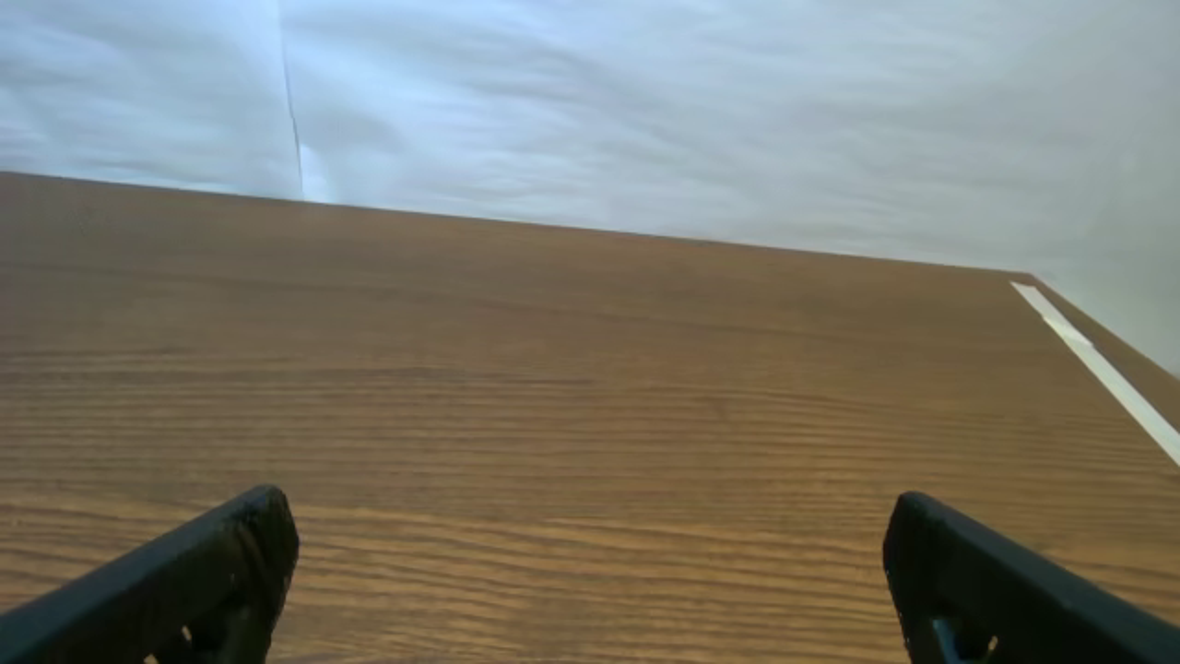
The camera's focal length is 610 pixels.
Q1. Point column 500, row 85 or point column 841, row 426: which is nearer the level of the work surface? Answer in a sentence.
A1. Of point column 500, row 85 and point column 841, row 426, point column 841, row 426 is lower.

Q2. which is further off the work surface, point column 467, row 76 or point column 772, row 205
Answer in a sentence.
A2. Of point column 467, row 76 and point column 772, row 205, point column 467, row 76 is higher.

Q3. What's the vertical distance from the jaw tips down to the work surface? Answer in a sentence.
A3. To bring its tips level with the work surface, the hand must descend 0.174 m.

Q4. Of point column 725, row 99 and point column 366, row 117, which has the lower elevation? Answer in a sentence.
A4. The one that's lower is point column 366, row 117.

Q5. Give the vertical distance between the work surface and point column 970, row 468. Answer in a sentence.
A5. Point column 970, row 468 is 0.000 m above the work surface.

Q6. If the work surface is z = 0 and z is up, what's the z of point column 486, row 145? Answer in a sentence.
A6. Measured up from the work surface, point column 486, row 145 is at 0.077 m.

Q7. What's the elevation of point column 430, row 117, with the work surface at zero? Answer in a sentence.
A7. Measured up from the work surface, point column 430, row 117 is at 0.098 m.

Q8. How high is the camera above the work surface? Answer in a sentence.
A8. The camera is 0.254 m above the work surface.

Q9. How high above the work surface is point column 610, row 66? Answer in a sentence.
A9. Measured up from the work surface, point column 610, row 66 is at 0.163 m.

